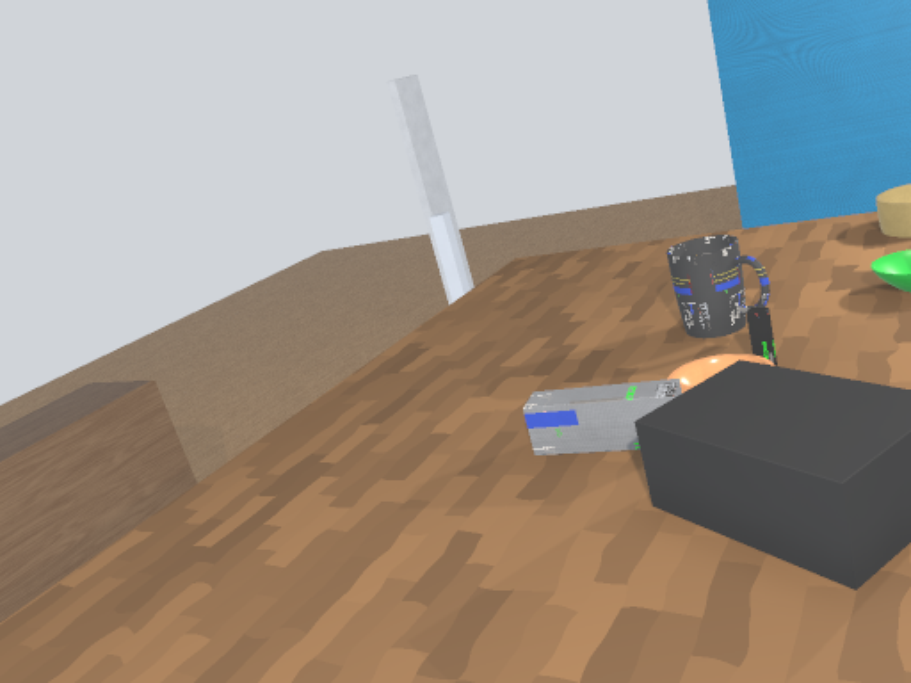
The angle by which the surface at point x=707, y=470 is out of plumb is 0°.
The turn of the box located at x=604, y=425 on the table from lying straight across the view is 22°.
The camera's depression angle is 17°.
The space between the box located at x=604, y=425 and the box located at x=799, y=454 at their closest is 4.6 cm.
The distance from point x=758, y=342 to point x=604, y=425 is 21.6 cm.
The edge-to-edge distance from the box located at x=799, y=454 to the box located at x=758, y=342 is 15.7 cm.
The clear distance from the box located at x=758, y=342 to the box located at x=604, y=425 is 14.3 cm.
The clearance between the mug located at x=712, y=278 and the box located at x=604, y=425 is 23.3 cm.
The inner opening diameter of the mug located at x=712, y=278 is 7.8 cm.
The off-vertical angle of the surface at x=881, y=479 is 0°.
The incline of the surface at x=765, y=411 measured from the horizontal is 0°.
